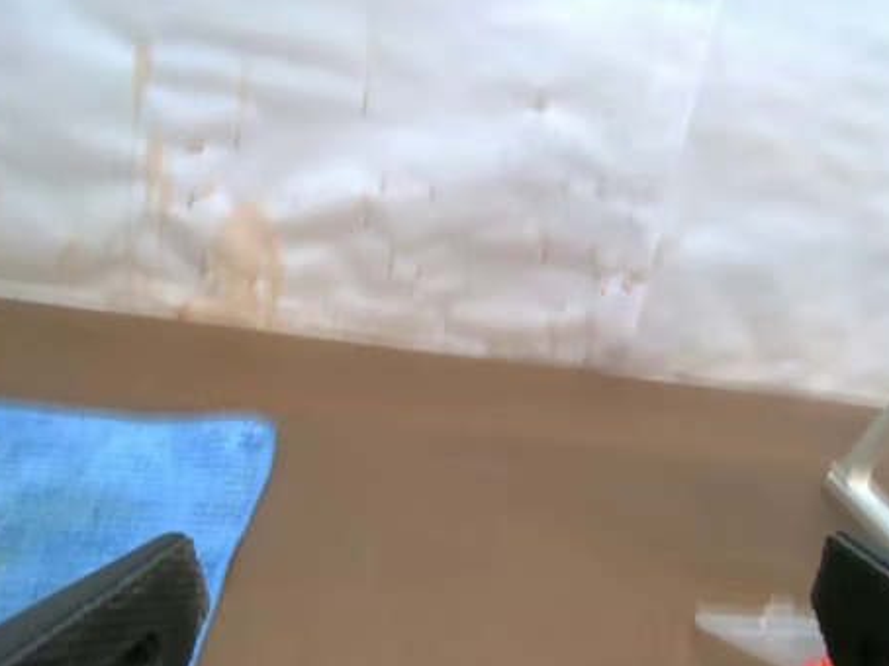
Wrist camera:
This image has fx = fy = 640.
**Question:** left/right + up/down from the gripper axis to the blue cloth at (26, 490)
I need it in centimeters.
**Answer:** 27.8 cm to the left, 16.3 cm down

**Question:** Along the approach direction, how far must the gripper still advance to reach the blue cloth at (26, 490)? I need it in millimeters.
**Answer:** Approx. 192 mm

